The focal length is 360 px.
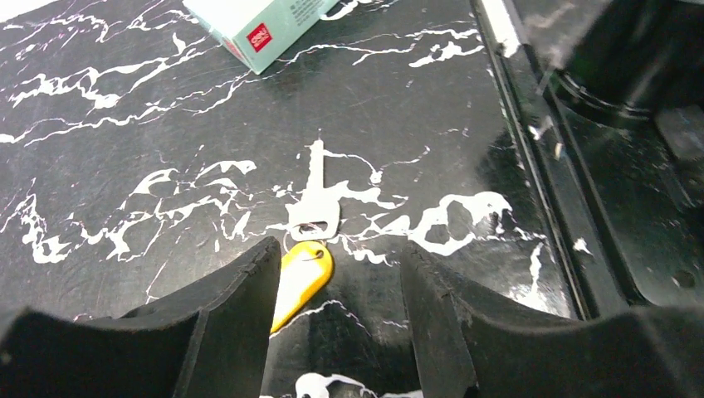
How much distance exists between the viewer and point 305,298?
0.511 feet

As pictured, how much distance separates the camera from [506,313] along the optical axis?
0.07 metres

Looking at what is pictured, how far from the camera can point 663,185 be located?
5.20 inches

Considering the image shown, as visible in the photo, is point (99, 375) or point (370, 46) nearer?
point (99, 375)

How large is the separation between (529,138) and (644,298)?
0.07m

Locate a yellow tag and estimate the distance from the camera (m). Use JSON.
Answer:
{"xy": [304, 274], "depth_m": 0.159}

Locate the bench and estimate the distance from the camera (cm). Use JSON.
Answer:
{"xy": [124, 166], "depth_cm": 22.0}

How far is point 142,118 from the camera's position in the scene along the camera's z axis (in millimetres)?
232

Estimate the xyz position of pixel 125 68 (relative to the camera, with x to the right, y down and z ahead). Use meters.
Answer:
(-0.159, -0.097, 0.257)

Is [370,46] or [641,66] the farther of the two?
[370,46]

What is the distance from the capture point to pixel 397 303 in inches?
5.79

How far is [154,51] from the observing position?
255mm

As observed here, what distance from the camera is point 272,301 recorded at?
5.31 inches

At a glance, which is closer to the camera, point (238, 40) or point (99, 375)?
point (99, 375)

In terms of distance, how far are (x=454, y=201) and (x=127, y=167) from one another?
19.3cm

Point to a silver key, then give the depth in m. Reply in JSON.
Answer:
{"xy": [318, 199], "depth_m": 0.173}

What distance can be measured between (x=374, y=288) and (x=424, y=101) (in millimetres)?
95

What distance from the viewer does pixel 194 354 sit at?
66 mm

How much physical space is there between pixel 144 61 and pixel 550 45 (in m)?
0.26

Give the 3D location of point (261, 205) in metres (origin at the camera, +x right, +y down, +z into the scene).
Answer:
(-0.042, 0.001, 0.182)
